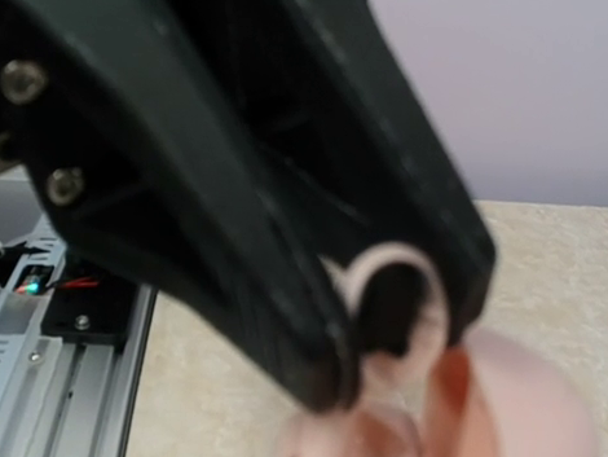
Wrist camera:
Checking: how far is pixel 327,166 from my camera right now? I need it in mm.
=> Close to 102 mm.
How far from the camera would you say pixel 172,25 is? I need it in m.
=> About 0.073 m.
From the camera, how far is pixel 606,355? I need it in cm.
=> 53.4 cm.
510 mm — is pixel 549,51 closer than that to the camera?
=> no
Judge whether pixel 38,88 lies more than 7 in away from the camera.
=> no
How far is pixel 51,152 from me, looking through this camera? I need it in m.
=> It's 0.103 m away.
